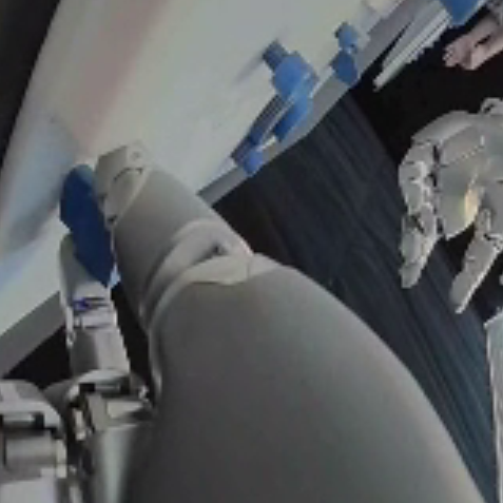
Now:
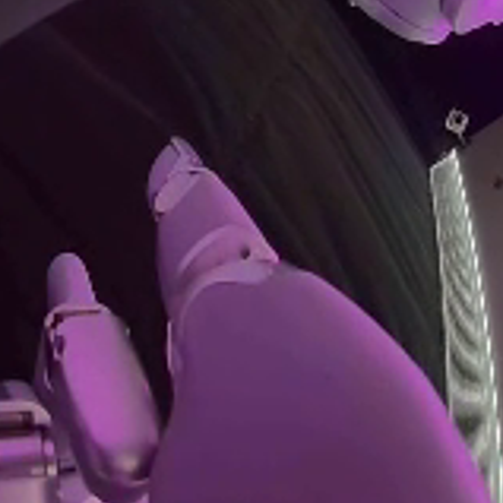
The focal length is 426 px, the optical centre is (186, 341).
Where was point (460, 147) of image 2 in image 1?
out of view
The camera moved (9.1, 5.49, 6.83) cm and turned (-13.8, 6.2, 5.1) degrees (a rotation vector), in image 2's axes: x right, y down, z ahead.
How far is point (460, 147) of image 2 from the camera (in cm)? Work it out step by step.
Match in image 1: out of view, so can't triangulate
Depth by eye ≈ 232.7 cm
